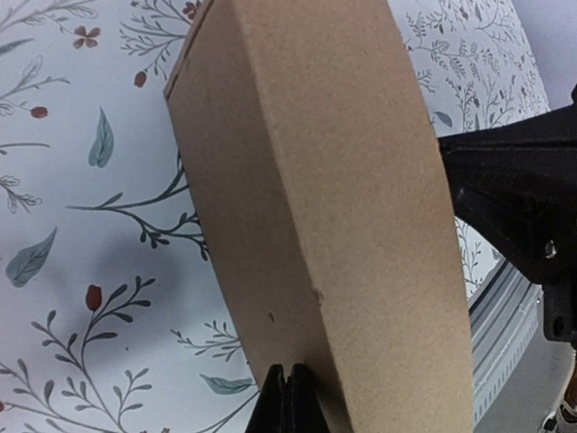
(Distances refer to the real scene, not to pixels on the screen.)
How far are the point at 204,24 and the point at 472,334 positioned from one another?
0.323 metres

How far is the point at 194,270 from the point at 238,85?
9.7 cm

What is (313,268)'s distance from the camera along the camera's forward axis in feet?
0.234

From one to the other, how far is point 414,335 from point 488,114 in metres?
0.309

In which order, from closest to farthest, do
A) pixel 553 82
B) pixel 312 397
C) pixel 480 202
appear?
pixel 312 397, pixel 480 202, pixel 553 82

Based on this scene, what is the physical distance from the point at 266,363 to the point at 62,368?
0.303 ft

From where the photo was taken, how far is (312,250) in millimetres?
71

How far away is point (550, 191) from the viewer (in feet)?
0.261

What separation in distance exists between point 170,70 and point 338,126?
4.25 inches

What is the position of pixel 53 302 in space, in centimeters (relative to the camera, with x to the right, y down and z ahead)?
(-10.1, 3.7, 11.4)

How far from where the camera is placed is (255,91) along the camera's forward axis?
2.66 inches

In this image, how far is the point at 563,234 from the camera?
0.304ft

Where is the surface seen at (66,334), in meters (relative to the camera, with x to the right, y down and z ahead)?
(-0.096, 0.052, 0.116)

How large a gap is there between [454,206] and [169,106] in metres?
0.126

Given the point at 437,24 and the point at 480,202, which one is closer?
the point at 480,202

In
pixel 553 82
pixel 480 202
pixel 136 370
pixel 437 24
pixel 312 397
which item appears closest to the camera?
pixel 312 397

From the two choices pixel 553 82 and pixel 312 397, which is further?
pixel 553 82

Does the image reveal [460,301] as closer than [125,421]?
Yes

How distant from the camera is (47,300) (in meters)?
0.113

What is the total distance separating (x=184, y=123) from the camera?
0.404 ft

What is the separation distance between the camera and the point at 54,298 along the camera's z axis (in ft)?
0.377

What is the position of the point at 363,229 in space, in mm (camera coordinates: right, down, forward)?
(18, 3, 77)

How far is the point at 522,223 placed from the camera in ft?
0.367
